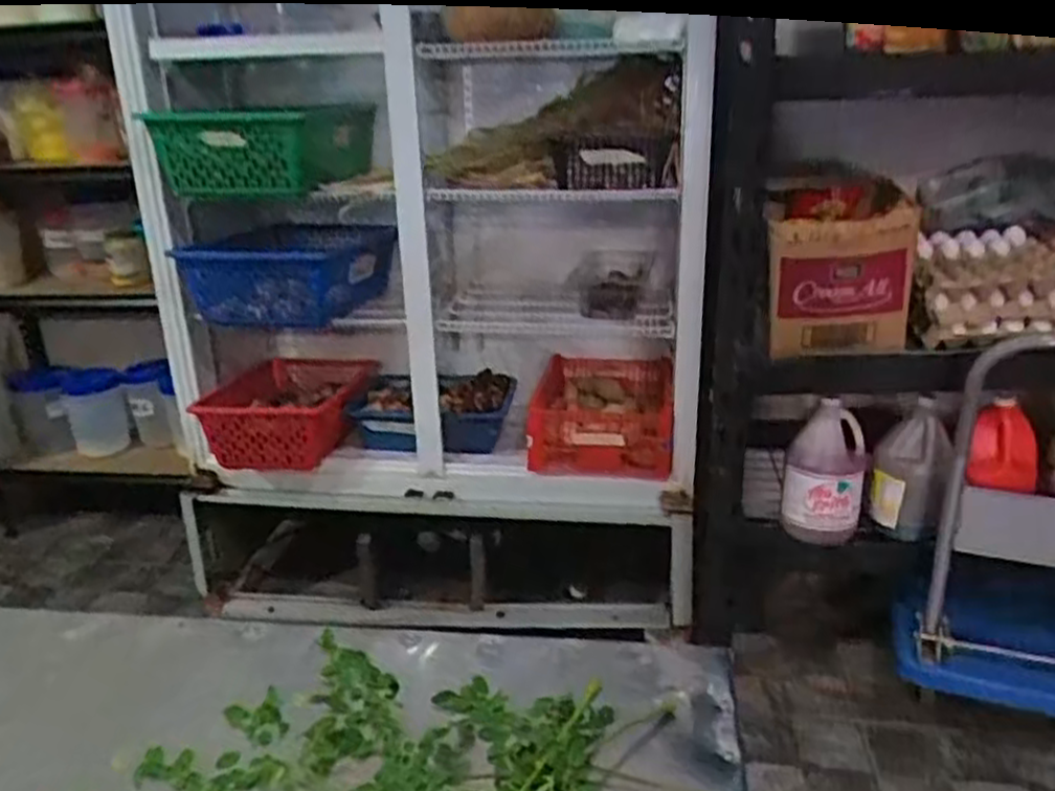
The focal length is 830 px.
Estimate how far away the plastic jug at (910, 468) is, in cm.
178.0
